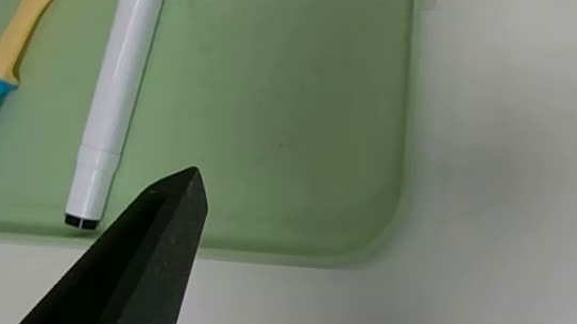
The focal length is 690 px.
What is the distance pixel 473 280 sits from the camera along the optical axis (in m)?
0.28

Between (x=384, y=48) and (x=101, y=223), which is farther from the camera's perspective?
(x=101, y=223)

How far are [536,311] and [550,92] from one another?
91 millimetres

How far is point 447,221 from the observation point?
28.3 centimetres

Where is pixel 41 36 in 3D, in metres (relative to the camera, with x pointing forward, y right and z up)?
(0.360, -0.114, 0.058)

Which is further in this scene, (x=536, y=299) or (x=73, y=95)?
(x=73, y=95)

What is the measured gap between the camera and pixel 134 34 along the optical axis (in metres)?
0.33

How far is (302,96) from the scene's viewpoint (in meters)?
0.31

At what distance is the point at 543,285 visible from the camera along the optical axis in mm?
266

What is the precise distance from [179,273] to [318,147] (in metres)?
0.19

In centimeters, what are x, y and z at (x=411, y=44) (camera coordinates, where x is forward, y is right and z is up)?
(29.5, 5.3, 5.0)

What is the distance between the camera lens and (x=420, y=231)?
28.6cm

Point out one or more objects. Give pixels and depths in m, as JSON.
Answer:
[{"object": "marker", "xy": [125, 60], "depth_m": 0.330}, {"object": "tray", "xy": [316, 121], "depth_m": 0.307}, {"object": "spoon", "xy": [9, 38], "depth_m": 0.357}]

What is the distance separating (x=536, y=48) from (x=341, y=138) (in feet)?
0.30

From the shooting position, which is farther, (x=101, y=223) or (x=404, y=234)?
(x=101, y=223)

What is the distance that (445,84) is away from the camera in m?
0.29

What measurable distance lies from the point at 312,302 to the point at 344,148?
6.8cm

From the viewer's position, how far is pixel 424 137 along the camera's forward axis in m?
0.29
